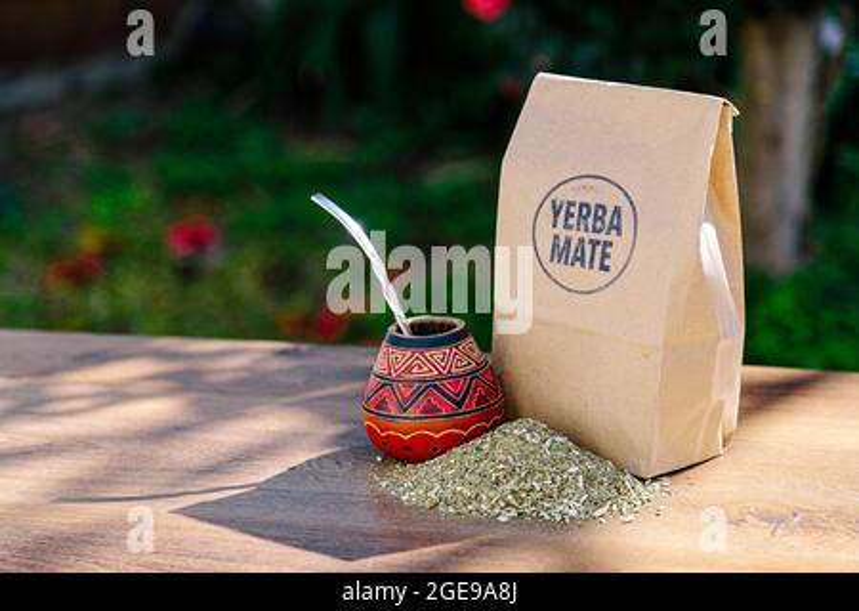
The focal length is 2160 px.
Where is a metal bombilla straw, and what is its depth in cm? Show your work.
Position in the image: (369, 254)
Edge pixels: (321, 193), (411, 333)
Apparent span = √((411 − 321)² + (333 − 193)²) = 166 px
True span ≈ 10.1 cm
Depth = focal length × true span ÷ apparent span = 2160 × 10.1 ÷ 166 = 131.4 cm
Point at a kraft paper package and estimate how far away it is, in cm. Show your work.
Position in the image: (627, 270)
Edge pixels: (607, 83), (646, 476)
Apparent span = √((646 − 607)² + (476 − 83)²) = 395 px
True span ≈ 23.7 cm
Depth = focal length × true span ÷ apparent span = 2160 × 23.7 ÷ 395 = 129.6 cm
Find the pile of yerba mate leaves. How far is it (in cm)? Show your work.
Position in the image: (520, 480)
Edge pixels: (375, 472), (665, 487)
Apparent span = √((665 − 375)² + (487 − 472)²) = 290 px
True span ≈ 17.2 cm
Depth = focal length × true span ÷ apparent span = 2160 × 17.2 ÷ 290 = 128.1 cm
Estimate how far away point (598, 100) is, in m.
1.306
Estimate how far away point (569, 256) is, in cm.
130.3
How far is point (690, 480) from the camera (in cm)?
131.3
